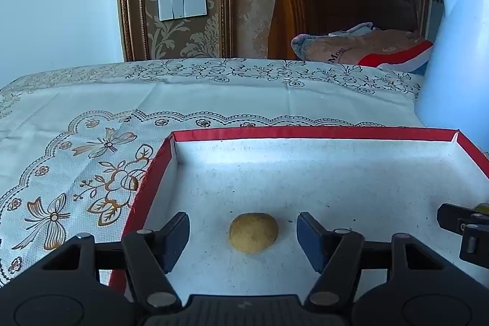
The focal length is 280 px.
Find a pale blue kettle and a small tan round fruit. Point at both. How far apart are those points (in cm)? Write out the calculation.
Pale blue kettle: at (471, 81), depth ≈ 25.7 cm
Small tan round fruit: at (253, 231), depth ≈ 16.6 cm
Offset across the image ≈ 31.9 cm
Depth offset = 25.7 − 16.6 = 9.1 cm
Straight-line distance = √(offset across the image² + depth offset²) = √(31.9² + 9.1²) = 33.2 cm
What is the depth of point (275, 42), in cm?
112.5
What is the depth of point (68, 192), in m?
0.22
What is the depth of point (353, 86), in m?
0.44
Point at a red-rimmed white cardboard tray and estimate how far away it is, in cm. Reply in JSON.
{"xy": [379, 183], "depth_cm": 23.0}
